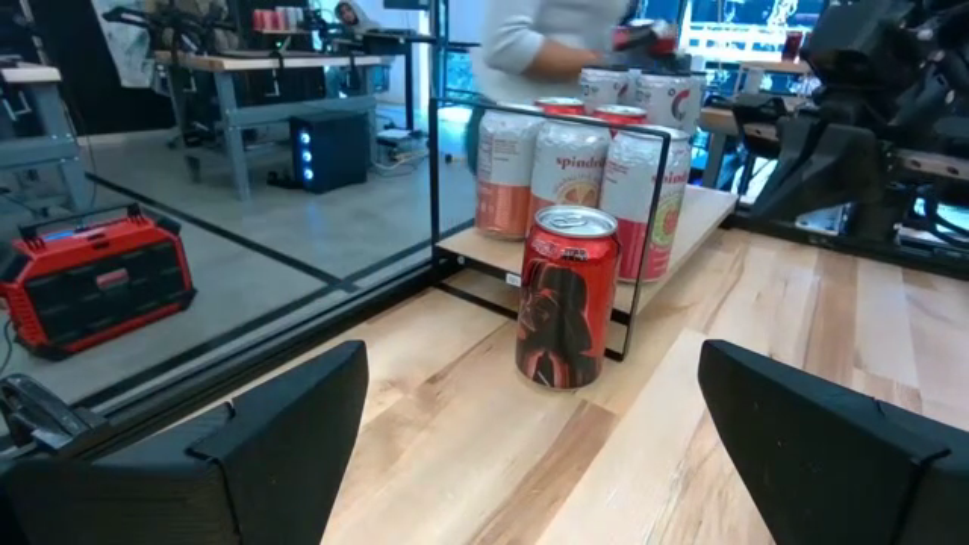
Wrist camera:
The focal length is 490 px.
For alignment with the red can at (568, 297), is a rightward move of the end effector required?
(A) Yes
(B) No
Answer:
(A)
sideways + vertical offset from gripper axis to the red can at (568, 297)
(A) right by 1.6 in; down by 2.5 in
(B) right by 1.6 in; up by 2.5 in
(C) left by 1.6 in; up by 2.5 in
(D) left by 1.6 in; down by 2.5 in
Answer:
(A)
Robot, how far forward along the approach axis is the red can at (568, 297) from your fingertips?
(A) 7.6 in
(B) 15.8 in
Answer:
(A)
